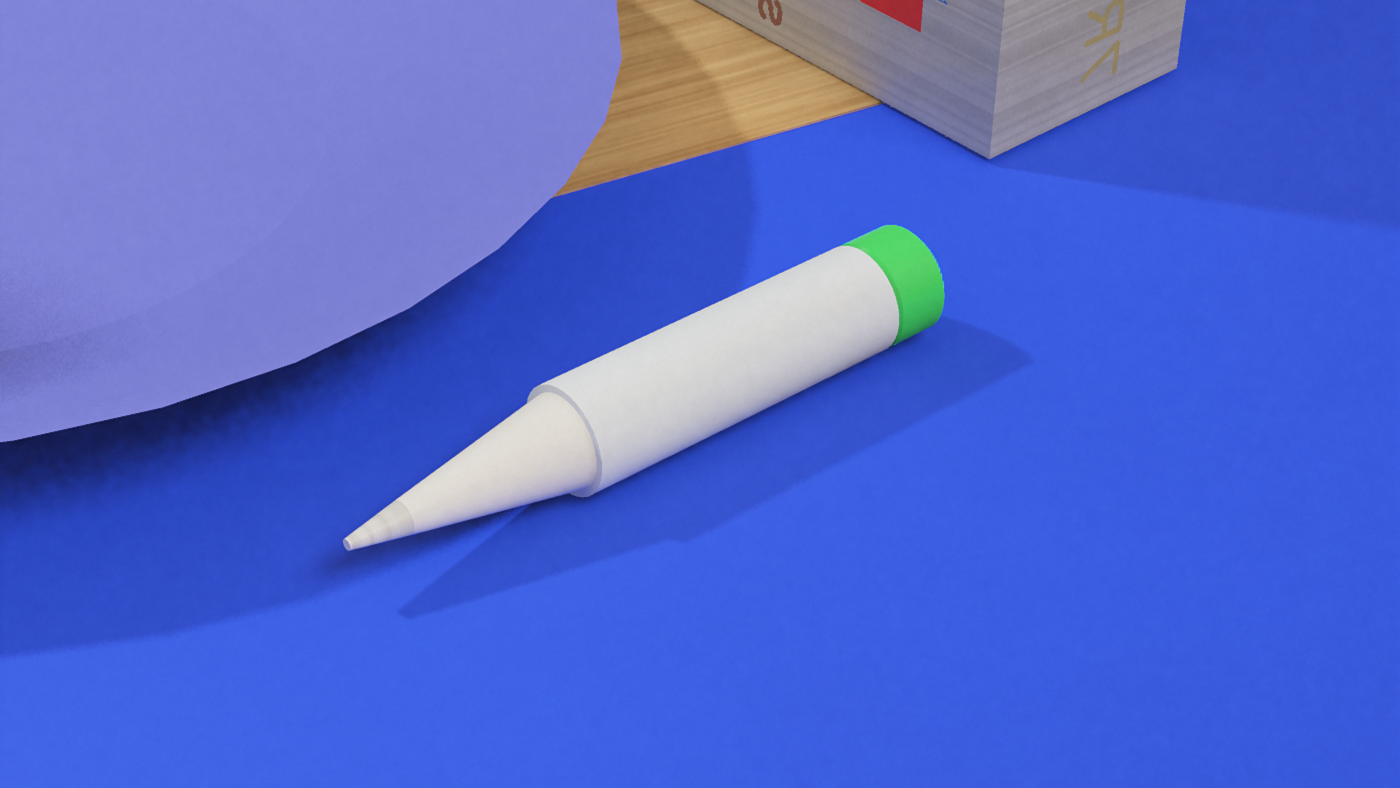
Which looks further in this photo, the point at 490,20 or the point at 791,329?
the point at 490,20

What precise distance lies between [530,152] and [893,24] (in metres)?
0.080

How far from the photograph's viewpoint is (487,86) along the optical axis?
491 mm

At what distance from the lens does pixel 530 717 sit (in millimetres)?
386

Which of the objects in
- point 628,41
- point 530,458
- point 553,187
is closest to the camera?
point 530,458

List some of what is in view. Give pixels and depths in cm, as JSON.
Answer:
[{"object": "marker", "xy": [682, 383], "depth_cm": 42.3}]

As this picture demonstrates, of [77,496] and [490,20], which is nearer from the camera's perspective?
[77,496]

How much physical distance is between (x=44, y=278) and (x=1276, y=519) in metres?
0.193

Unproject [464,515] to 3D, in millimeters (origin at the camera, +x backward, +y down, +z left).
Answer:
(-408, 17, 33)

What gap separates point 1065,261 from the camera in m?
0.480

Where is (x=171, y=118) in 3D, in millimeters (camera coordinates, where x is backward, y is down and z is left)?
(-501, -47, 90)

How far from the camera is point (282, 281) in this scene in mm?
451

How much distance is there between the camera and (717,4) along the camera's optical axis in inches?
21.37

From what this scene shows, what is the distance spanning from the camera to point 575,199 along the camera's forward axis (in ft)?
1.612

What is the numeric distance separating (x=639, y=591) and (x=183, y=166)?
12.9cm

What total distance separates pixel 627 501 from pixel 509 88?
0.094 m

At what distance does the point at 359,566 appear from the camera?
41.1cm

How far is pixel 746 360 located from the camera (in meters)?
0.429
